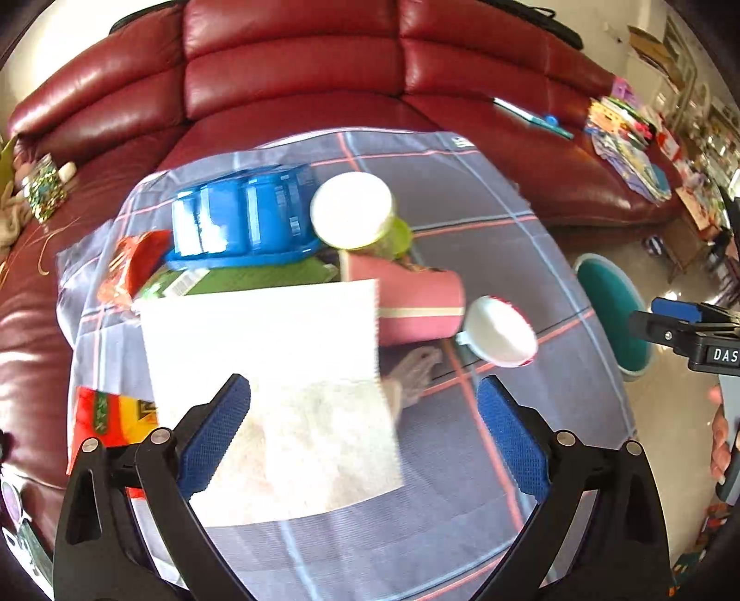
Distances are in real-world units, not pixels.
What is the direct line distance between the spot at column 226, row 75 and the spot at column 199, row 186? Answer in a sentence.

They're about 78 cm apart.

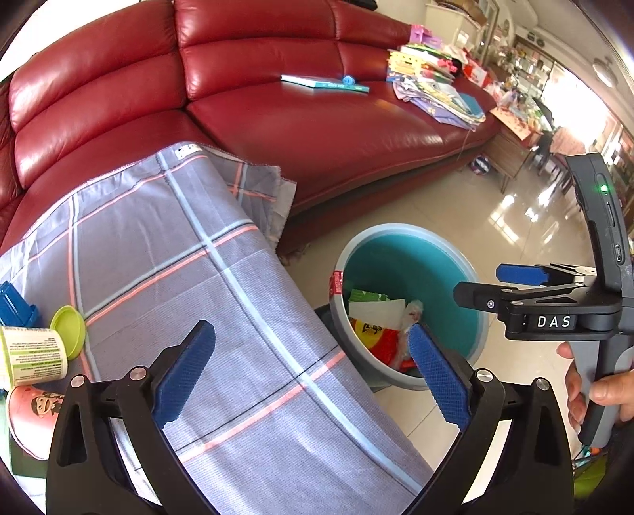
What is the direct line distance between the spot at column 426, row 231 and the spot at column 461, row 190? Answer in a sentence.

They're about 120 cm apart.

